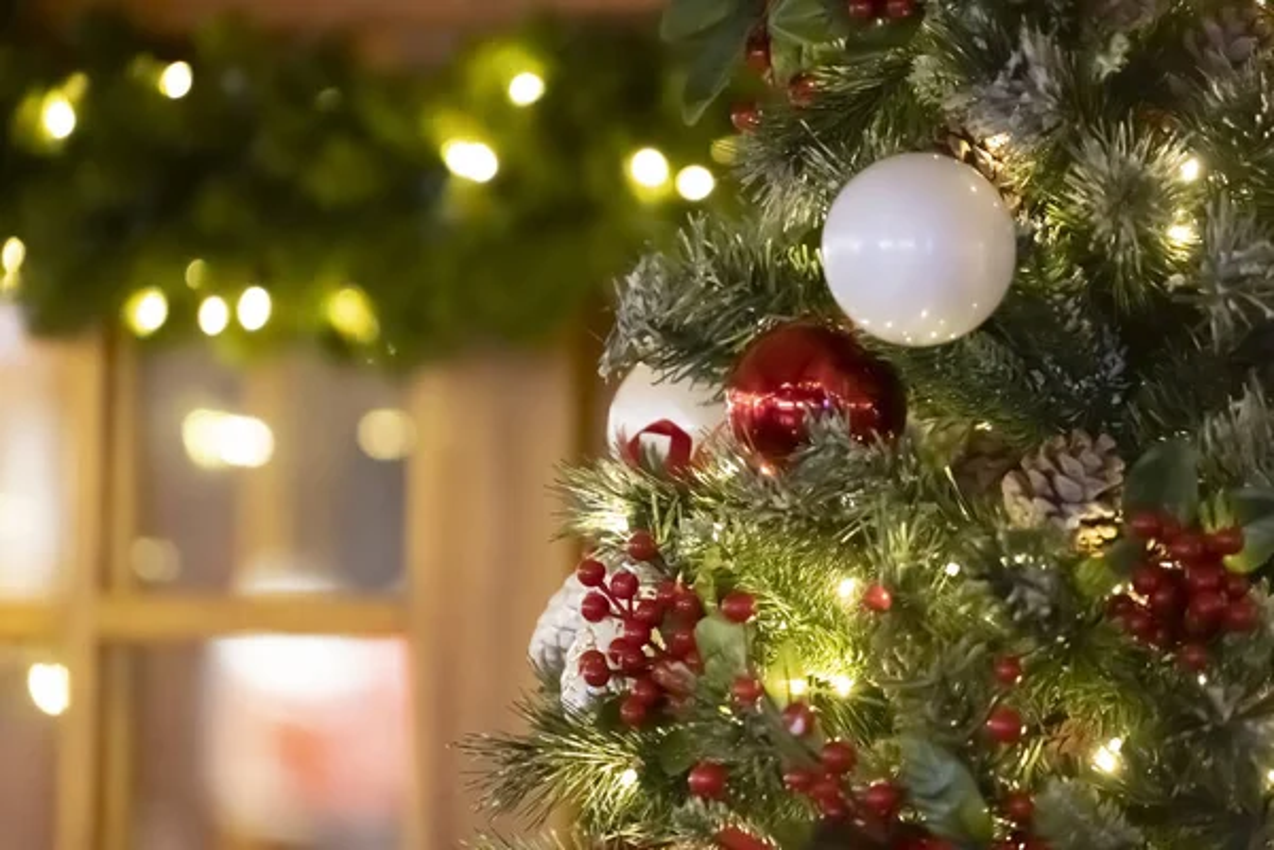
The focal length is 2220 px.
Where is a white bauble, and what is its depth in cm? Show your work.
Position in the image: (918, 249)
Endpoints: (827, 279), (1011, 217)
Size in pixels = √((1011 - 827)² + (279 - 217)²) = 194 px
Physical size ≈ 8.4 cm
Depth = focal length · physical size / size in pixels = 2220 · 8.4 / 194 = 96.1 cm
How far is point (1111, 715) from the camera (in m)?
0.950
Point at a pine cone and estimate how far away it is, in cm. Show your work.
Position in the image: (1069, 489)
Endpoints: (1001, 489), (1122, 489)
Size in pixels = 1122 - 1001 = 121 px
Physical size ≈ 5.3 cm
Depth = focal length · physical size / size in pixels = 2220 · 5.3 / 121 = 97.2 cm
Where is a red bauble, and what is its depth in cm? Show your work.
Position in the image: (810, 389)
Endpoints: (727, 392), (901, 385)
Size in pixels = √((901 - 727)² + (392 - 385)²) = 174 px
Physical size ≈ 8.0 cm
Depth = focal length · physical size / size in pixels = 2220 · 8.0 / 174 = 102.1 cm
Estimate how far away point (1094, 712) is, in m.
0.957
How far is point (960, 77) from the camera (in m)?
1.000
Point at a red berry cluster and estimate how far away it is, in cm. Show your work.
Position in the image: (1183, 589)
Endpoints: (1154, 513), (1207, 664)
Size in pixels = √((1207 - 1154)² + (664 - 513)²) = 160 px
Physical size ≈ 6.4 cm
Depth = focal length · physical size / size in pixels = 2220 · 6.4 / 160 = 88.8 cm
